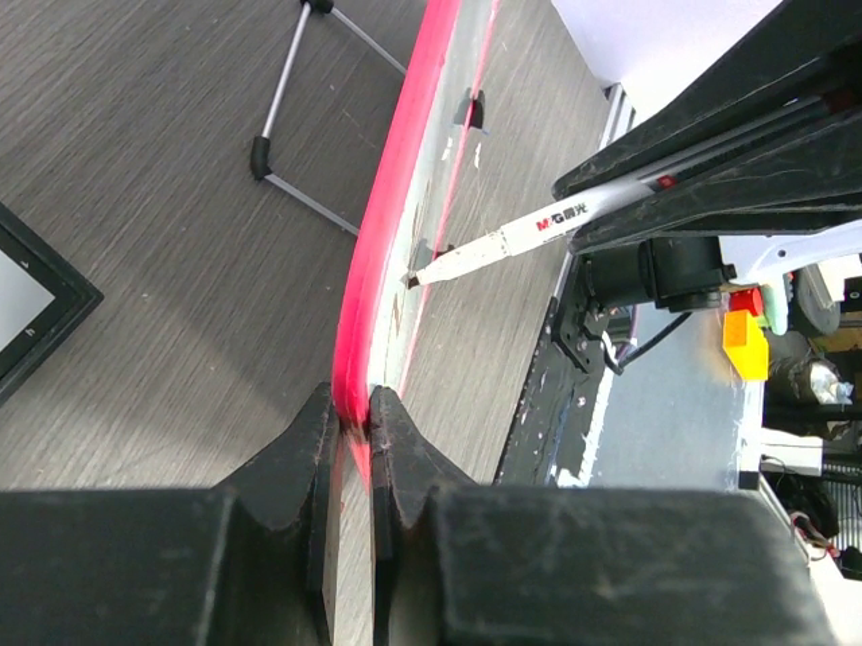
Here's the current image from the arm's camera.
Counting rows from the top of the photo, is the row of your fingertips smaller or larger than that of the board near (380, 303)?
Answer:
The row number is larger for the fingertips.
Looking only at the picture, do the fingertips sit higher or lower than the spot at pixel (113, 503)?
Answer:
The fingertips are higher in the picture.
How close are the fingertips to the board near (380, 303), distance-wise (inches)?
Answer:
The fingertips are 1.6 in from the board near (380, 303).
